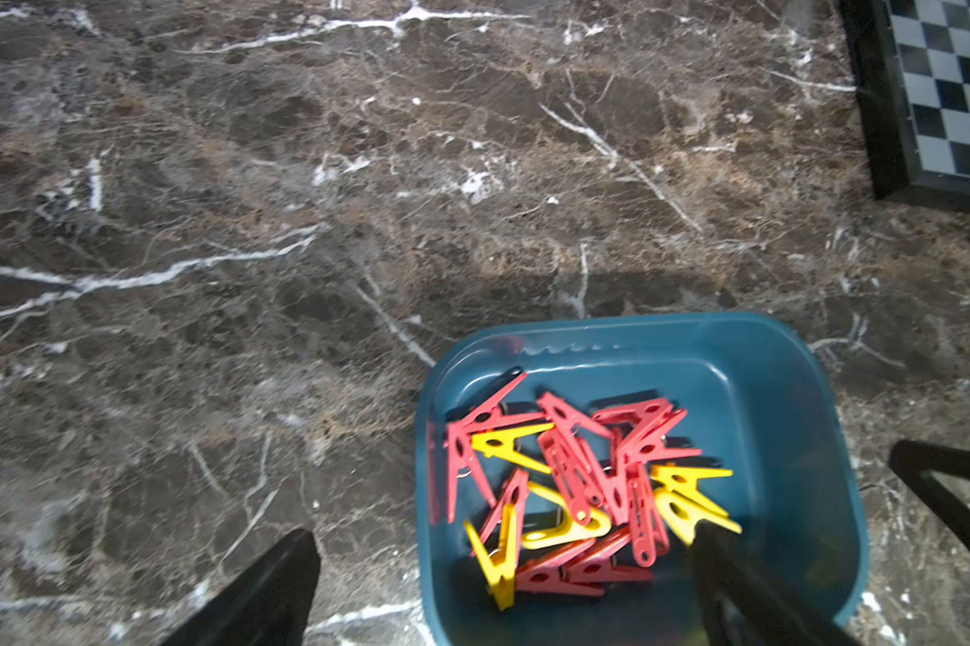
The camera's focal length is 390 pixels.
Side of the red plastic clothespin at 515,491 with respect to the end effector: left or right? Right!
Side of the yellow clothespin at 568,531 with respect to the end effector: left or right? Right!
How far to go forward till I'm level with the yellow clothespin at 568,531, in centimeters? About 9.9 centimeters along the axis.
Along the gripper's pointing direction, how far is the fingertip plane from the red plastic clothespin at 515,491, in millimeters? The red plastic clothespin at 515,491 is 115 millimeters ahead.
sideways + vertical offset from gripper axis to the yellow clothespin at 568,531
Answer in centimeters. Move 4.3 centimeters right and 13.0 centimeters down.
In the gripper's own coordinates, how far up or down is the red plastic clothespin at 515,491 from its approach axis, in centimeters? It's 11.4 centimeters down.
